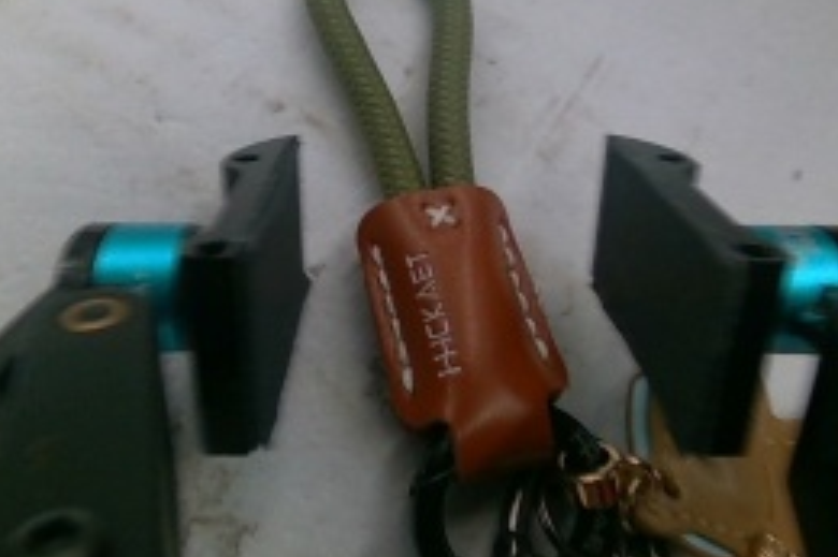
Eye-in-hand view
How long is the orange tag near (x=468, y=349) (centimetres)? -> I'd put the orange tag near (x=468, y=349) at 4 cm.
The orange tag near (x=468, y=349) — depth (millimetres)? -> I'd say 97 mm.
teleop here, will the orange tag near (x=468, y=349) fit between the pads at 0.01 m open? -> no
